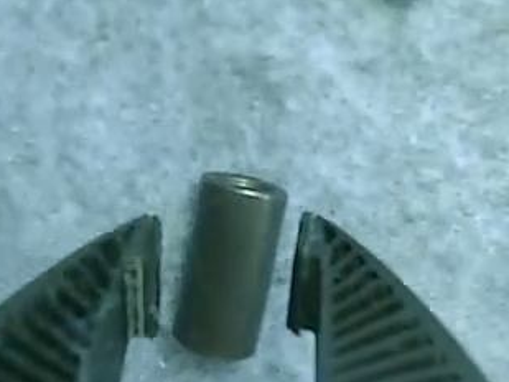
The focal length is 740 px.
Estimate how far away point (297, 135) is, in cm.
15.6
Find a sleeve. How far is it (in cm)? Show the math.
Position in the image: (229, 257)
Endpoints: (210, 356), (246, 176)
Size in the image = sqrt((246 - 210)^2 + (356 - 176)^2) = 184 px
Physical size: about 3.6 cm
Depth = focal length * physical size / size in the image = 740 * 3.6 / 184 = 14.5 cm
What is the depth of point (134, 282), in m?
0.115
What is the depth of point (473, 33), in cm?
15.1
